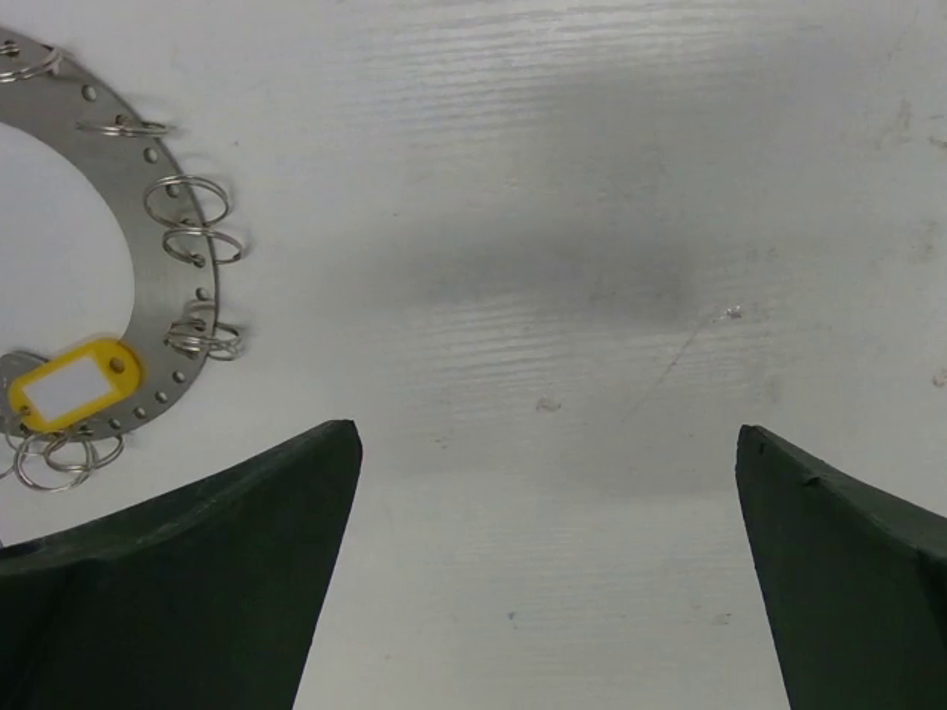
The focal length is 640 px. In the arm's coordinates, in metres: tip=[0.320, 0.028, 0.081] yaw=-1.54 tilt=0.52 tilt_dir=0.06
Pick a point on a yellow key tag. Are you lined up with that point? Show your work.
Yellow key tag: at (74, 385)
Spot straight below the gripper: (558, 336)
Gap right in the picture ≈ -0.173 m
Gap up in the picture ≈ -0.020 m
Picture right, in the arm's axes = (cos(yaw), sin(yaw)) = (cos(-1.54), sin(-1.54)) = (0.031, -1.000)
Picture up, in the arm's axes = (-sin(yaw), cos(yaw)) = (1.000, 0.031)
Move = gap right · picture right + gap up · picture up = -0.173 · (0.031, -1.000) + (-0.020) · (1.000, 0.031) = (-0.025, 0.172) m
New position = tip + move = (0.320, 0.028) + (-0.025, 0.172) = (0.295, 0.200) m
Length of the move = √((-0.025)² + 0.172²) = 0.174 m
Lined up (within 0.02 m)? 0.174 ≥ 0.02, so no
